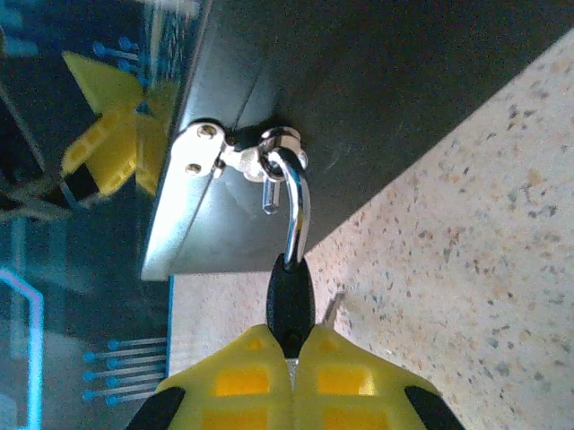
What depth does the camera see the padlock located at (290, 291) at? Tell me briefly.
About 9.3 centimeters from the camera.

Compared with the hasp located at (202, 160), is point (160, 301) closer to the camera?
No.

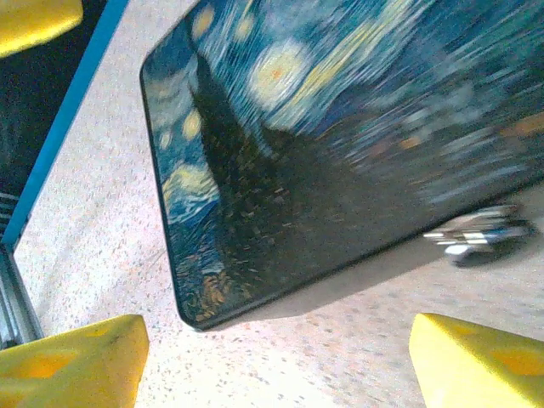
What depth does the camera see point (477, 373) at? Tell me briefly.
About 6.4 centimeters from the camera.

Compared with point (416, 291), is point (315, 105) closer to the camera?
Yes.

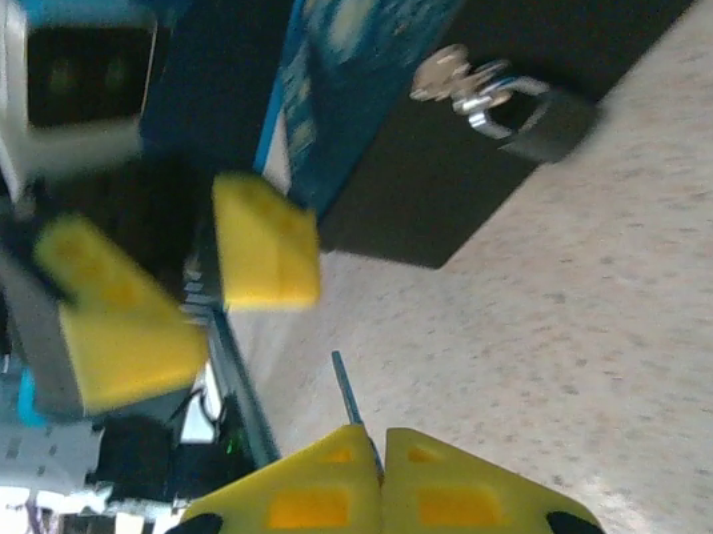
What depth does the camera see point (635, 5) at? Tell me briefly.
About 18.2 centimeters from the camera.

